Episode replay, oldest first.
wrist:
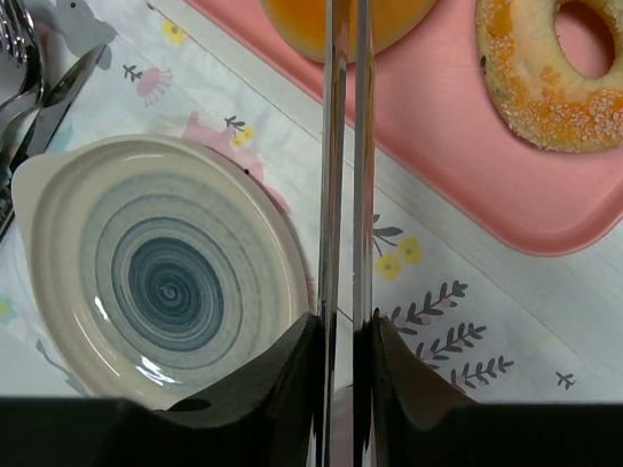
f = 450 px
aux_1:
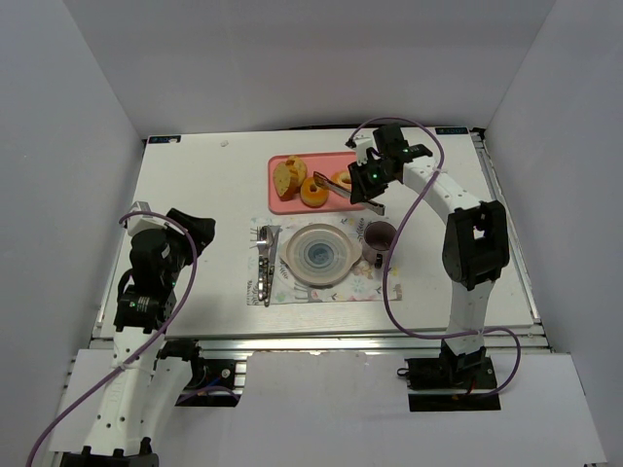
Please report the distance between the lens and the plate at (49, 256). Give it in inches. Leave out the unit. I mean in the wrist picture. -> 11.2
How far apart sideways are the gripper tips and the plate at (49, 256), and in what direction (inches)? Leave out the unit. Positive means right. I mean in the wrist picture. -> -7.8
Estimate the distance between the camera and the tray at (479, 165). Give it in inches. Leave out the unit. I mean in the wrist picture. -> 8.6
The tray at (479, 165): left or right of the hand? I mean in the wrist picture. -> right
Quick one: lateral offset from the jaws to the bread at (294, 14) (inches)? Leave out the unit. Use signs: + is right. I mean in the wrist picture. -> -1.0
